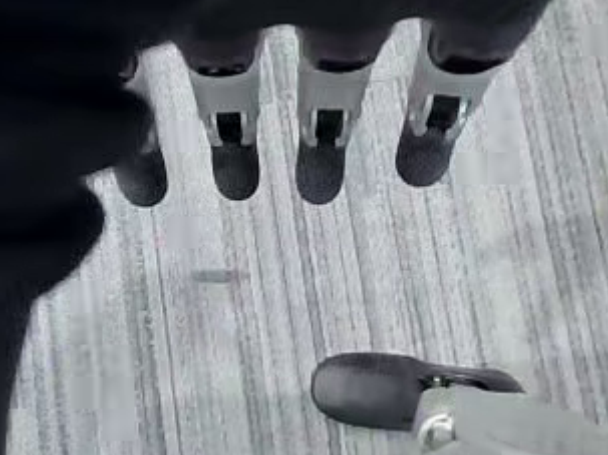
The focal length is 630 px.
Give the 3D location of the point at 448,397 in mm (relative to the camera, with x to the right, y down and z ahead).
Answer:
(78, 93, 354)

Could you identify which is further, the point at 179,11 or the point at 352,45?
the point at 352,45

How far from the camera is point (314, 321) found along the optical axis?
0.557 m

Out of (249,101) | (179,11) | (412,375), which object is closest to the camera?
(179,11)

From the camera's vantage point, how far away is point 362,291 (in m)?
0.564

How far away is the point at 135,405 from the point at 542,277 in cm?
37.6

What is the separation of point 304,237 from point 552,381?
242 millimetres

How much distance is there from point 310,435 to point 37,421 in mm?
253

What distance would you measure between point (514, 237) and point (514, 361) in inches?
4.20

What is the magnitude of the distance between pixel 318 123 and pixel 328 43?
5.8 centimetres

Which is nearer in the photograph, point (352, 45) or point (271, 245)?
point (352, 45)

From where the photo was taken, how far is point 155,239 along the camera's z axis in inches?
22.25

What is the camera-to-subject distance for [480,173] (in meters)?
0.582

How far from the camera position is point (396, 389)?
1.705ft

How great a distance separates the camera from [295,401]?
21.65 inches

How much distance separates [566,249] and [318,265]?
0.699ft

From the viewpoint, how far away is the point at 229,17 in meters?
0.096

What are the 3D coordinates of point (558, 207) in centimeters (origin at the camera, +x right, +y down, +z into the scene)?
(21.8, -1.7, 58.0)

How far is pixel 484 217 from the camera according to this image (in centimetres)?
57.7

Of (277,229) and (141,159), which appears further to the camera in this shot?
(277,229)

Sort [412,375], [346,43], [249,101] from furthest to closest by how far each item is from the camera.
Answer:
[412,375] > [249,101] > [346,43]

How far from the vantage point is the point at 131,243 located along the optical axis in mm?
566

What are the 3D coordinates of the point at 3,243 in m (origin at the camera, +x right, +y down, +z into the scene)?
(-0.033, 0.002, 0.066)
